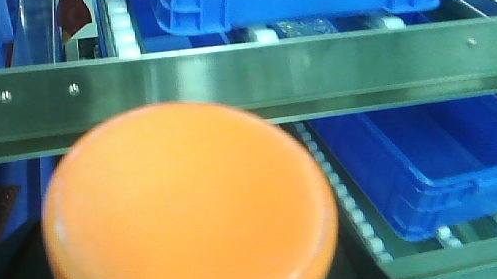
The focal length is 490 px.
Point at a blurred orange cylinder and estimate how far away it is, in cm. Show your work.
Pixel: (189, 230)
Opposite edges: (43, 235), (337, 235)
Size in the image = 337 - 43 = 294 px
Physical size ≈ 4.7 cm
Depth = focal length * physical size / size in the image = 490 * 4.7 / 294 = 7.8 cm
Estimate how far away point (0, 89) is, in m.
0.412
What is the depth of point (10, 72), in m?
0.404
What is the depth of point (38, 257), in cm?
9.7
